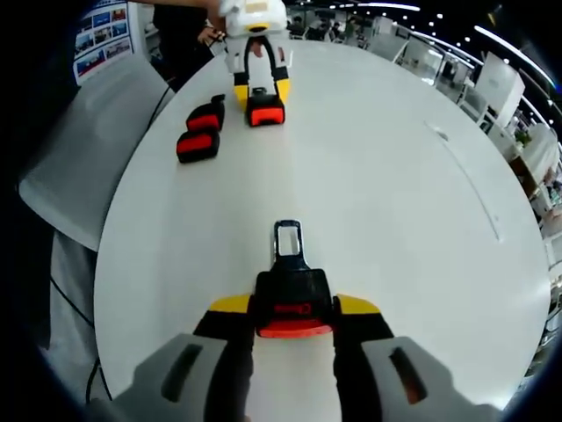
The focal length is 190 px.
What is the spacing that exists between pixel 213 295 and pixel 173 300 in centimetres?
3.9

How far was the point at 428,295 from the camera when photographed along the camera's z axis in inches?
4.92

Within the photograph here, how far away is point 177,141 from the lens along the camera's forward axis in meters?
0.179

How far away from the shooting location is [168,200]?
0.565ft

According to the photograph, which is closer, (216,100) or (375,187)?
(375,187)

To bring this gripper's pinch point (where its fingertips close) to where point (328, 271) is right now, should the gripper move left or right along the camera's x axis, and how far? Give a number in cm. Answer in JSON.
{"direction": "right", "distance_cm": 2.9}

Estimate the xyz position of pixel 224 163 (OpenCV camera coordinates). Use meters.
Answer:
(-0.071, -0.059, 0.199)

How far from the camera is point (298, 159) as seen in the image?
0.666 ft

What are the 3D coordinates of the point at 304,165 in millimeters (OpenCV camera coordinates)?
(19, -54, 198)

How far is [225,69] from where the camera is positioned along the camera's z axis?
0.439 m

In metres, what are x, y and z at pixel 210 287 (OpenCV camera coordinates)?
(-0.061, 0.057, 0.131)

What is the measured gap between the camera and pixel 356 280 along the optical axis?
13.7 centimetres

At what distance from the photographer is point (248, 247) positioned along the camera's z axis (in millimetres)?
150

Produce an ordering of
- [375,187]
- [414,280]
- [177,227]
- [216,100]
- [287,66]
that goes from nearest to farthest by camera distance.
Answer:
1. [414,280]
2. [177,227]
3. [375,187]
4. [287,66]
5. [216,100]

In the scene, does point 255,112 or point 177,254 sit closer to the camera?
point 177,254

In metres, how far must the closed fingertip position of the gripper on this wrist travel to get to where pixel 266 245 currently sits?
0.049

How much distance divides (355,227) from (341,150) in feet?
0.345

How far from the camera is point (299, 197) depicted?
17.6 cm

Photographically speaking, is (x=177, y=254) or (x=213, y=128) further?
(x=213, y=128)

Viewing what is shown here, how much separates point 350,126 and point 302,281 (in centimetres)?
23.8

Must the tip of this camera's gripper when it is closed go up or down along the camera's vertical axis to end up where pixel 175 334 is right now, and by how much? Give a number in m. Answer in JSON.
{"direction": "down", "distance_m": 0.034}

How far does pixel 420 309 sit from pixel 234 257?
0.563ft

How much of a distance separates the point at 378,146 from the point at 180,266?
27.6cm

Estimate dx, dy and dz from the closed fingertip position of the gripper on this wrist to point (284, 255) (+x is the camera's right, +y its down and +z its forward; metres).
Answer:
(-0.006, -0.032, 0.013)

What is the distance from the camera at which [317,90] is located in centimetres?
31.8

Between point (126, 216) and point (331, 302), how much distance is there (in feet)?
0.763

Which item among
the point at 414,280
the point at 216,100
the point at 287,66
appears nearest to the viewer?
the point at 414,280
